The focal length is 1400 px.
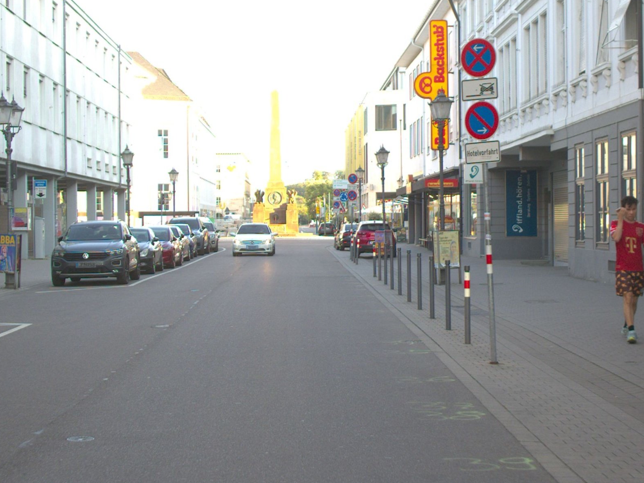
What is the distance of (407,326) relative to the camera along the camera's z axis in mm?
20004

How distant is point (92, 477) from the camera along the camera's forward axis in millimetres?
8346

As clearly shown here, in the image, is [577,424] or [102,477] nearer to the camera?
[102,477]

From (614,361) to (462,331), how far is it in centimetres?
413

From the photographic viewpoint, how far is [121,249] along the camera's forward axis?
3331 centimetres

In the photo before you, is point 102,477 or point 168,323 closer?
point 102,477

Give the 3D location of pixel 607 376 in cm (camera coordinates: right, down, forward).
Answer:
(288, 136, 1410)

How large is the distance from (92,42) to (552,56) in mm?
32847

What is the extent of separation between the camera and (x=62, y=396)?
39.9 feet

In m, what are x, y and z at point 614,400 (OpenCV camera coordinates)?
(2.56, 1.39, 12.23)

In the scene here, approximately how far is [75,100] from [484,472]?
179 ft

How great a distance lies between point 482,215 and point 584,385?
45.2 m

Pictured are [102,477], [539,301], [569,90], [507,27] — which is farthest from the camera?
[507,27]

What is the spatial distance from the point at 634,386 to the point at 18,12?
40112 millimetres

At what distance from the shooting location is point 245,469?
8562mm

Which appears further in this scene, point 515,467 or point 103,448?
point 103,448

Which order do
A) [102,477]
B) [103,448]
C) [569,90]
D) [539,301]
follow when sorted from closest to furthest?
1. [102,477]
2. [103,448]
3. [539,301]
4. [569,90]

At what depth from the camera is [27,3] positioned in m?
51.3

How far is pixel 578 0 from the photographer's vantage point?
35.6 metres

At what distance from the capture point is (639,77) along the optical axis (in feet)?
95.0

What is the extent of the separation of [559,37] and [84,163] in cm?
3004

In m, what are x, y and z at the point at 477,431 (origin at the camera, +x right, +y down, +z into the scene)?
(1.15, 1.40, 10.30)

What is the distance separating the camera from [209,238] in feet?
204
